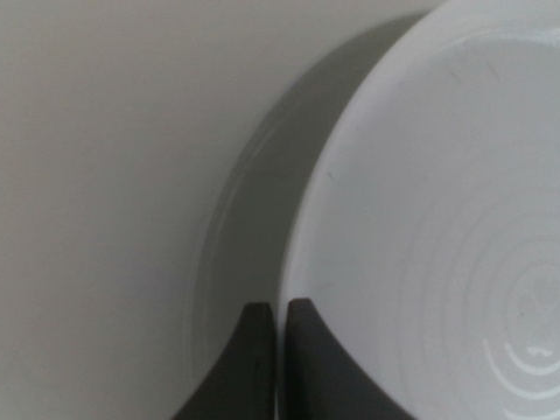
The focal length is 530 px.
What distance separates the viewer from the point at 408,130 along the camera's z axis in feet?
0.457

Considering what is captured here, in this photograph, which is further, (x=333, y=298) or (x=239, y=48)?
(x=239, y=48)

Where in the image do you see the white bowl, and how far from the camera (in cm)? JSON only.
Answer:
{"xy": [475, 222], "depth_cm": 14.5}

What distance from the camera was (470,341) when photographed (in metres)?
0.146

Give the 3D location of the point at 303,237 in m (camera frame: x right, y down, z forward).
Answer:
(0.006, 0.007, 0.137)

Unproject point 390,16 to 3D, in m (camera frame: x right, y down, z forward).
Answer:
(0.038, -0.067, 0.185)

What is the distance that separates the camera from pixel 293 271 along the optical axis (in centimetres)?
13.8

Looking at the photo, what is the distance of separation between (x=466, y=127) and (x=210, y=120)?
0.072 metres

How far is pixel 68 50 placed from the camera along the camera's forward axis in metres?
0.143

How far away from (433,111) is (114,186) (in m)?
0.089

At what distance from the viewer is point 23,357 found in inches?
5.41

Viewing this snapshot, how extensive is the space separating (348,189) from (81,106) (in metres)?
0.076

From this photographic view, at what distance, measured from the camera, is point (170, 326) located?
154 mm

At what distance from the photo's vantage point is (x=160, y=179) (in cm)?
15.2

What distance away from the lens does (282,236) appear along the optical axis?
170mm

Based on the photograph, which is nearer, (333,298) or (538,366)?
(333,298)

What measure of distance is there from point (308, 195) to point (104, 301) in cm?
6.4
